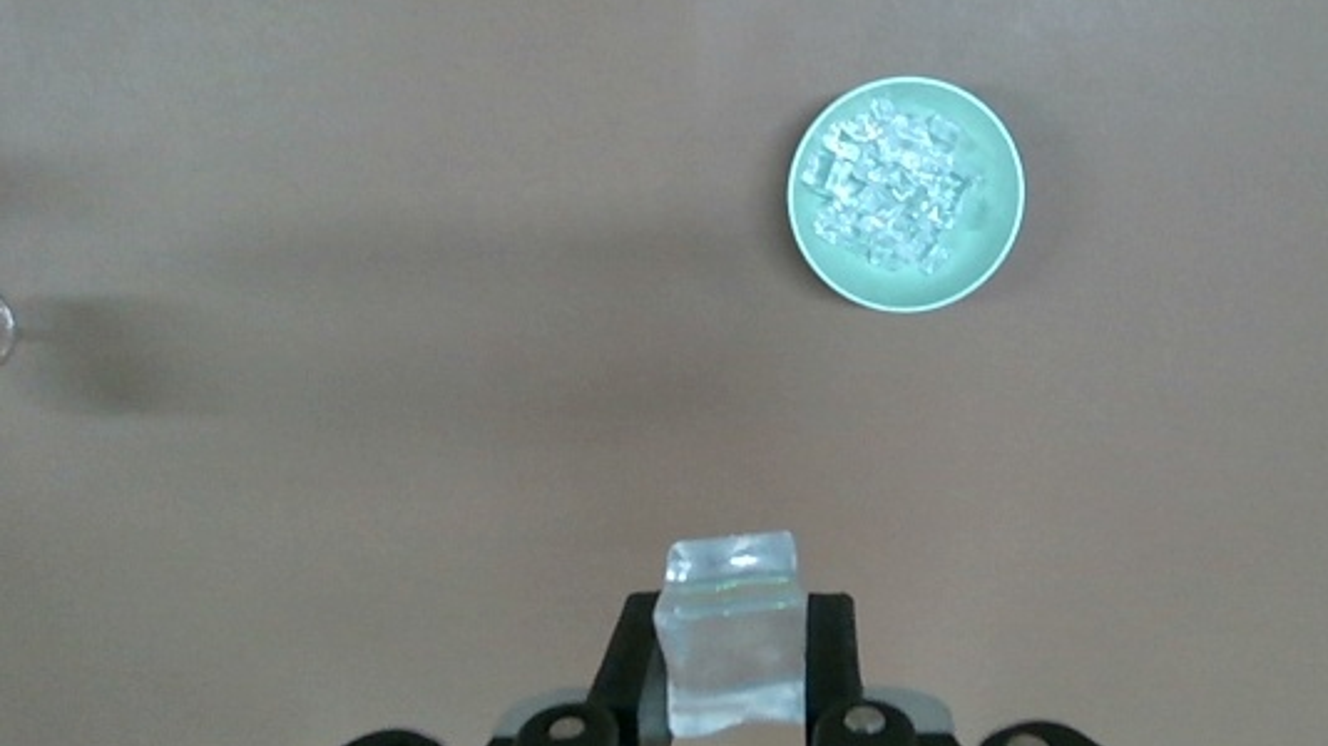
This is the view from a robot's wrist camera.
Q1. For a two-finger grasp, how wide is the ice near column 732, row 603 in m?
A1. Around 0.022 metres

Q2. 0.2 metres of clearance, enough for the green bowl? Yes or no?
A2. Yes

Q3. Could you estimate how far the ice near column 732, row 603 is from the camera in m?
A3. Around 0.145 metres

